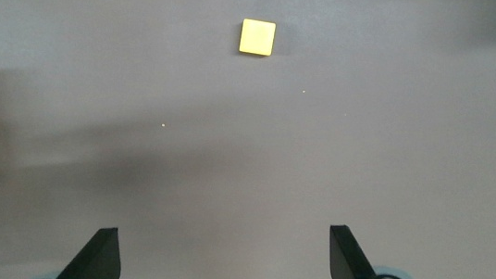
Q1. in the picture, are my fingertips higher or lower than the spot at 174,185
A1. lower

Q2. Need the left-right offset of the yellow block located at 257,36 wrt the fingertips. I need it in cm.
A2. 2.8 centimetres right

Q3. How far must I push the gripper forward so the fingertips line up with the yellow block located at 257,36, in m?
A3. roughly 0.392 metres

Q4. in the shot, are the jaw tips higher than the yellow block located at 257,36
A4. no

